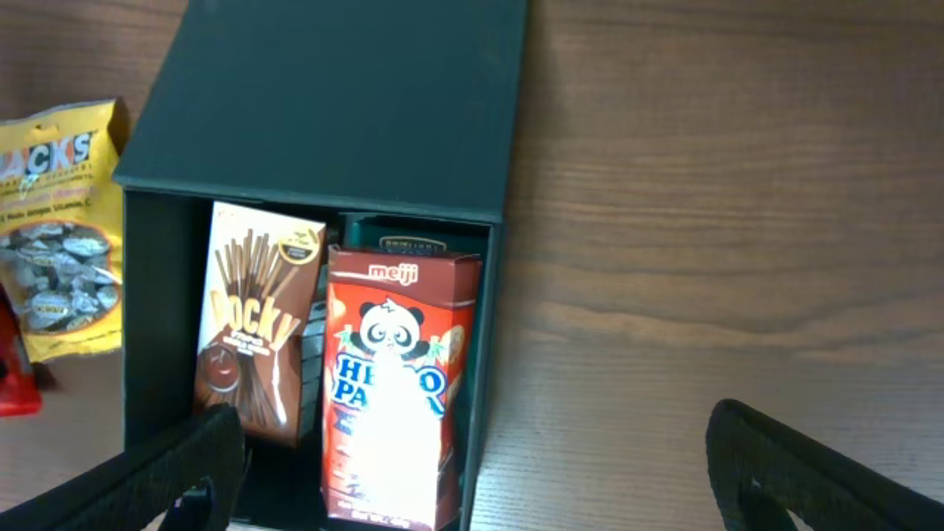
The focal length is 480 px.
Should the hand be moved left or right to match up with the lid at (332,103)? Left.
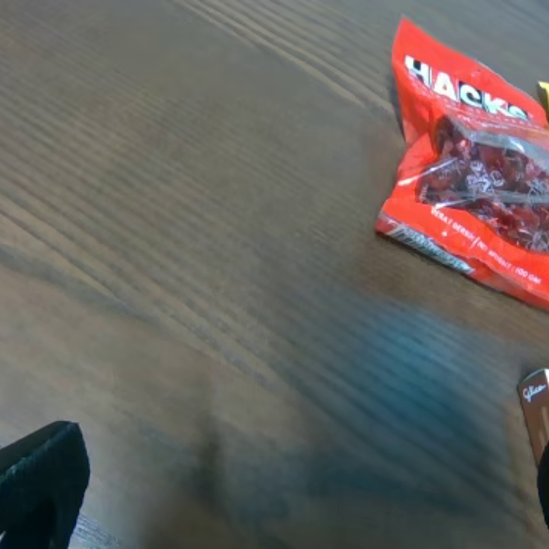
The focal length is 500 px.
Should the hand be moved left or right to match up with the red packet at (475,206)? Right.
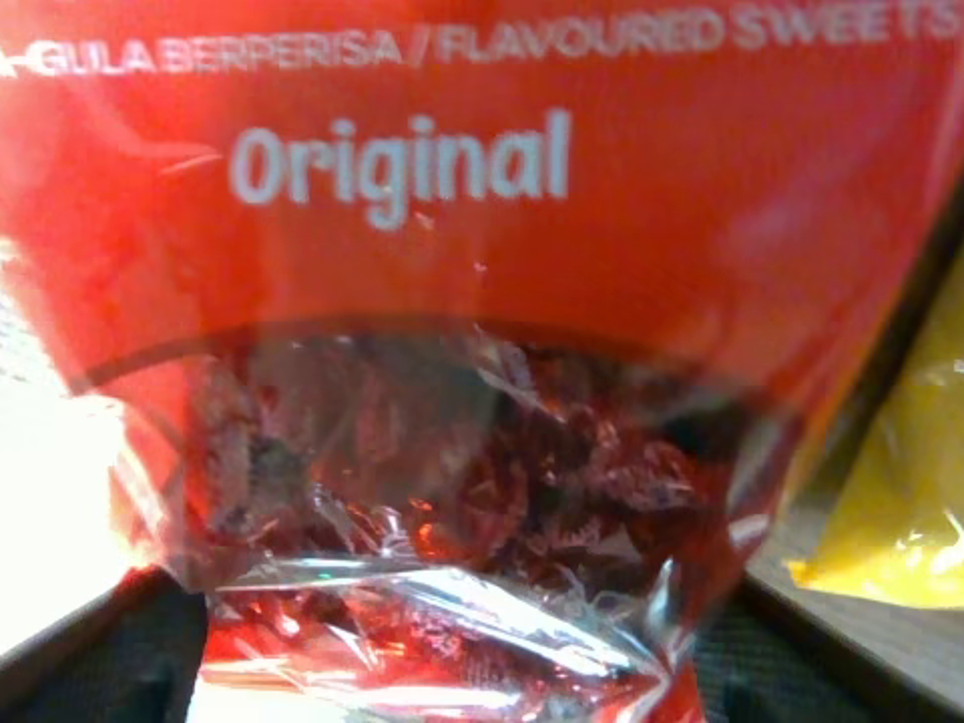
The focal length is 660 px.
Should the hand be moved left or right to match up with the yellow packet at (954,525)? Right.
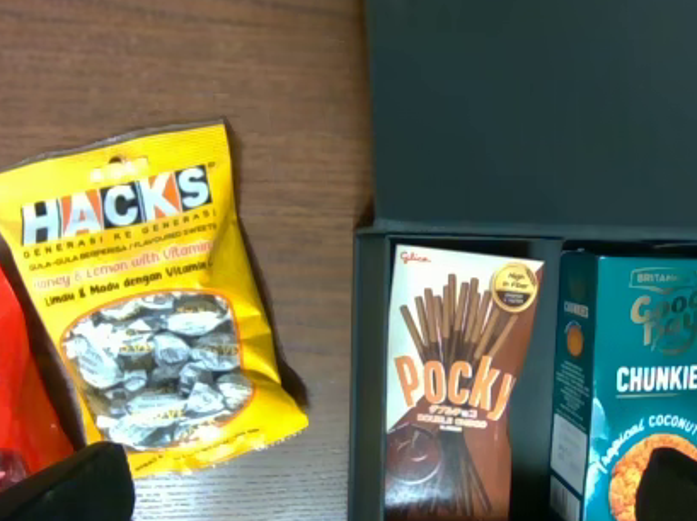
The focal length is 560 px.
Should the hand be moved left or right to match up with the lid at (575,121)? Right.
